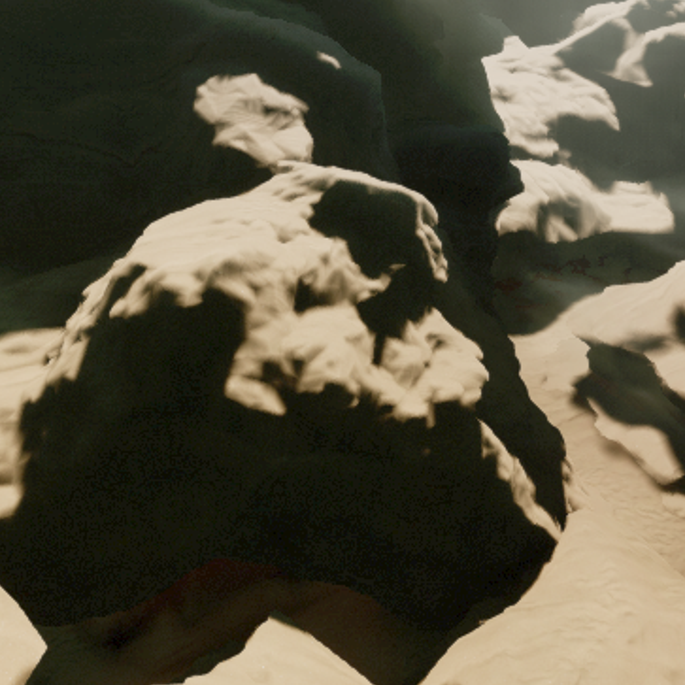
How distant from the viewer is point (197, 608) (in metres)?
21.7

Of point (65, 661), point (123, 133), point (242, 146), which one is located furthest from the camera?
point (65, 661)

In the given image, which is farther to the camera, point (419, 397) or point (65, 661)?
point (65, 661)

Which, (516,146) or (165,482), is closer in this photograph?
(165,482)

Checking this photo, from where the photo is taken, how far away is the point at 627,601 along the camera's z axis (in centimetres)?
1194

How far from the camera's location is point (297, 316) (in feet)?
40.1

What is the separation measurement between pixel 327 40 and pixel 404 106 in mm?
9101

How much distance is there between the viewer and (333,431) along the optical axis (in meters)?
12.2

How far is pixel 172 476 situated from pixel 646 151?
50186 mm

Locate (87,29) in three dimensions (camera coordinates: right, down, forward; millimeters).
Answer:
(-8634, -10789, 20571)

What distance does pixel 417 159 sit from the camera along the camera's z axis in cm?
2657

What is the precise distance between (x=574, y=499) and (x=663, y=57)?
46.1 meters

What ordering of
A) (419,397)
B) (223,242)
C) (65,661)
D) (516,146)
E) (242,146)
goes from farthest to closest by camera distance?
(516,146)
(65,661)
(242,146)
(419,397)
(223,242)

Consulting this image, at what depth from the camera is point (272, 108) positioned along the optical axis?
1785 cm

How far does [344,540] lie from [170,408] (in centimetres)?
602

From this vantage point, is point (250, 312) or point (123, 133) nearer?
point (250, 312)

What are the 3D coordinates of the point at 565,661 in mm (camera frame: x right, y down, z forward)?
(3704, 5130, 10346)

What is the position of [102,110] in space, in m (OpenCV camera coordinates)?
(-7.39, -7.34, 19.09)

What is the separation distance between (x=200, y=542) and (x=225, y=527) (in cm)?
59

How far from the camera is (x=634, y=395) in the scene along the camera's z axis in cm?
2465

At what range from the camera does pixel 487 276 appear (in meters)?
23.7

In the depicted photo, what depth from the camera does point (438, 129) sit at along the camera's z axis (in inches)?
1060

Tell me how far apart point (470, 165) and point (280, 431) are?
753 inches
